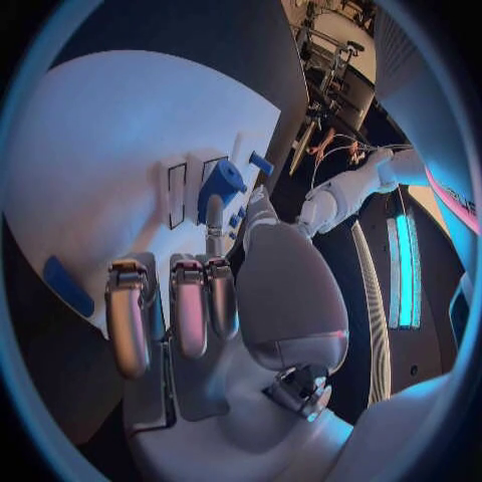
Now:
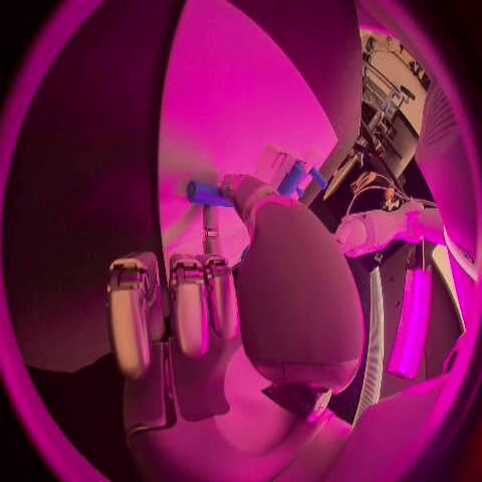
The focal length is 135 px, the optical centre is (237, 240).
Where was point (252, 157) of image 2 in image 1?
[136, 194]
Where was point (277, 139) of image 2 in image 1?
[166, 151]
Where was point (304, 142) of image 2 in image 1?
[222, 131]
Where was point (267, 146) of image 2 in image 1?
[153, 168]
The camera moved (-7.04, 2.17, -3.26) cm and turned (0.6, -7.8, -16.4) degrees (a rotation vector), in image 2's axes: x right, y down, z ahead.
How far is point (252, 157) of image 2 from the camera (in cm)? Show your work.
Same point in image 1: (136, 194)
Lens distortion: too large to triangulate
Estimated depth: about 12.8 cm
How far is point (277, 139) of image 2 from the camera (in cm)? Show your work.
Same point in image 1: (166, 151)
Lens distortion: too large to triangulate
Estimated depth: about 13.0 cm
